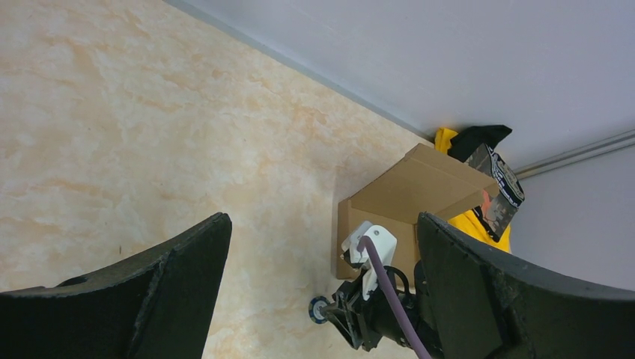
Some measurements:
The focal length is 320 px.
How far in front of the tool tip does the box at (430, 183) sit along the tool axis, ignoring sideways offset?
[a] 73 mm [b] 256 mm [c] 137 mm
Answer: [b]
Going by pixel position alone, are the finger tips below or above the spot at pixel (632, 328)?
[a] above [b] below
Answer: [a]
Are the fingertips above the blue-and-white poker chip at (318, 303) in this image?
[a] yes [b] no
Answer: [a]
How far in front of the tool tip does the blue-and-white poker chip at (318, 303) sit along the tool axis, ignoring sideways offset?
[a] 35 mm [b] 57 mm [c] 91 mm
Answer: [c]
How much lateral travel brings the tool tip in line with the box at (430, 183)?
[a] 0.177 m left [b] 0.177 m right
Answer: [b]
